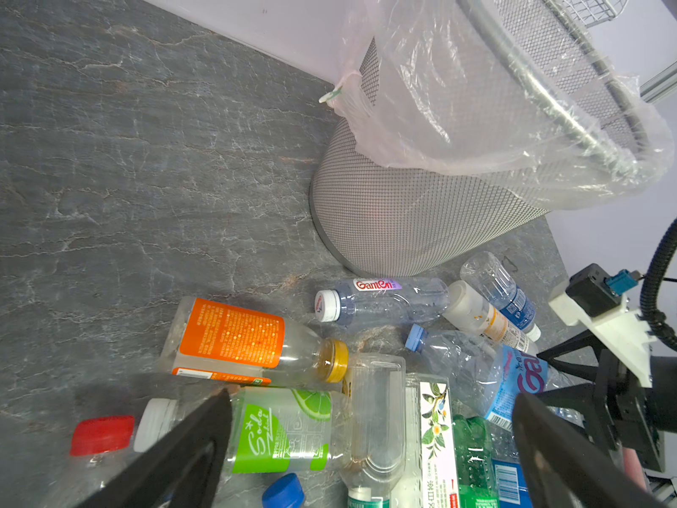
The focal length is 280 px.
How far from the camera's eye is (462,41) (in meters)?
0.15

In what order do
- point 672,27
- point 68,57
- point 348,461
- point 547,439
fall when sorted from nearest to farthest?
point 547,439
point 348,461
point 68,57
point 672,27

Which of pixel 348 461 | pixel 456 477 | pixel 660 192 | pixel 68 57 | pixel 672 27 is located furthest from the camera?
pixel 660 192

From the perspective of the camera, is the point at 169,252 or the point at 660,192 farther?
the point at 660,192

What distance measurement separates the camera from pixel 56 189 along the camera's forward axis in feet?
0.94

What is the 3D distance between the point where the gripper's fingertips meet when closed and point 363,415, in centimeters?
20.0

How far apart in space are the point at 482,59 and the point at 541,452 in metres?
0.17

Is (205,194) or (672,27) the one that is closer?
(205,194)

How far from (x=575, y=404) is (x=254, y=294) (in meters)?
0.32

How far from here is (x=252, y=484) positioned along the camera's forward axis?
26.2 cm

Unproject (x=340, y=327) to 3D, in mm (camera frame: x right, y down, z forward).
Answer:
(5, 83, 351)

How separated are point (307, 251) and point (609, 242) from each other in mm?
759

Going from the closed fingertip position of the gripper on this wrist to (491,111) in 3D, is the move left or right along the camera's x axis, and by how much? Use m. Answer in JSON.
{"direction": "right", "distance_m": 0.082}

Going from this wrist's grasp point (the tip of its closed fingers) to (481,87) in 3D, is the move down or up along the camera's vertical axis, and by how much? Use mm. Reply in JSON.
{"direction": "up", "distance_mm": 139}

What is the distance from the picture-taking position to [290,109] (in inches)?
17.80

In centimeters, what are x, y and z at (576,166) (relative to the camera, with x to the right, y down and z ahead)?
(14.6, -5.0, 16.2)

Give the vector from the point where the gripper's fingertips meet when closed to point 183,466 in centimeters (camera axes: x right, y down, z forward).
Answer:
(-4.7, 0.1, -1.7)

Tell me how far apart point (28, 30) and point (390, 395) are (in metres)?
0.52

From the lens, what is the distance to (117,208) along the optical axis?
300mm

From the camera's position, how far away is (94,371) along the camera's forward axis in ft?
0.82

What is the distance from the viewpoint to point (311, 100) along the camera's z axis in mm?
481

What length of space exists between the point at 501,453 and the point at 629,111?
14.73 inches

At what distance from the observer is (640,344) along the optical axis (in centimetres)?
21.4

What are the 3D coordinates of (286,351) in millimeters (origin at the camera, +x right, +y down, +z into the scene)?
(-45, 81, 261)

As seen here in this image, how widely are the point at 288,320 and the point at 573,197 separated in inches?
9.98

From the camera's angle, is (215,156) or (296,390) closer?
(296,390)

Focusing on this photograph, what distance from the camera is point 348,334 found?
1.156 ft
